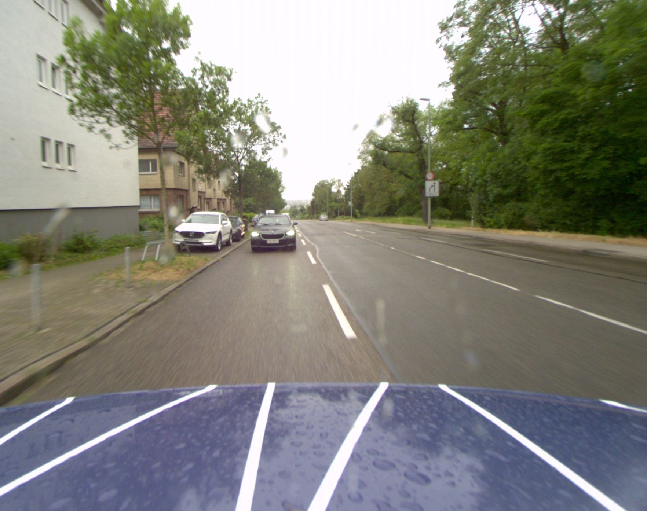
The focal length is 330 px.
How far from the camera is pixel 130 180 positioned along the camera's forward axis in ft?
51.7

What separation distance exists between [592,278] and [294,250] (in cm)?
955

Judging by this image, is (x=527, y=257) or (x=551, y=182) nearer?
(x=527, y=257)

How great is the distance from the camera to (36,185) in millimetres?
9310

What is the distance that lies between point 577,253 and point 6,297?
17.4 m

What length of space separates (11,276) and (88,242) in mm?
3619

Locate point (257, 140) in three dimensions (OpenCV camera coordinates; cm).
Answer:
(-445, -765, 2111)

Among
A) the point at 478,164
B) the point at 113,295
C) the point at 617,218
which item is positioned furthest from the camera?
the point at 478,164

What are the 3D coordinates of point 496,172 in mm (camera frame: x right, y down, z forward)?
(11195, -5584, 23716)

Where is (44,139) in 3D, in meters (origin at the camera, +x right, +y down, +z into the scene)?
(-9.37, -3.82, 9.56)

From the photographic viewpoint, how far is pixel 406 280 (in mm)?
8243

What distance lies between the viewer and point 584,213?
2054 centimetres

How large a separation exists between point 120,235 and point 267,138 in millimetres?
11534

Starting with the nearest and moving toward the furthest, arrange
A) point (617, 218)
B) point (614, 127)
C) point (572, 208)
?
point (614, 127) < point (617, 218) < point (572, 208)

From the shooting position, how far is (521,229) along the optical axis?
76.3 ft

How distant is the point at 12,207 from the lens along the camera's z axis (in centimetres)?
844

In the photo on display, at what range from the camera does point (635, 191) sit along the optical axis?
1695 cm

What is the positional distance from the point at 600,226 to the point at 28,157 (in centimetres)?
2560

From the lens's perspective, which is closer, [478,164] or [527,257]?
[527,257]

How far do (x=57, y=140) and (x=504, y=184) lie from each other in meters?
25.1

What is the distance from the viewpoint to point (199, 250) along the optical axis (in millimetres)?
14368

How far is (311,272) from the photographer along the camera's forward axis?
30.8 ft

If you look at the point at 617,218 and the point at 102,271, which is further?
the point at 617,218
